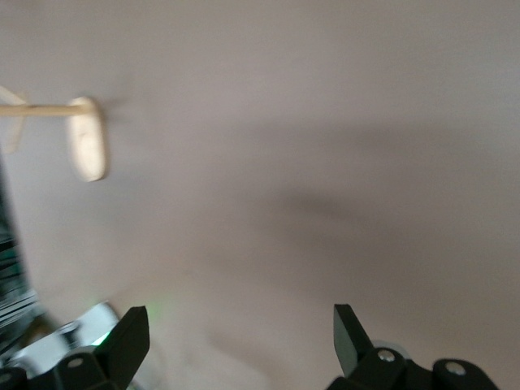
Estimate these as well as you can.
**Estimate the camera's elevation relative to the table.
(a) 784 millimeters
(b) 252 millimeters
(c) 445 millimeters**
c

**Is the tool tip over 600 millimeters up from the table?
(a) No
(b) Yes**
a

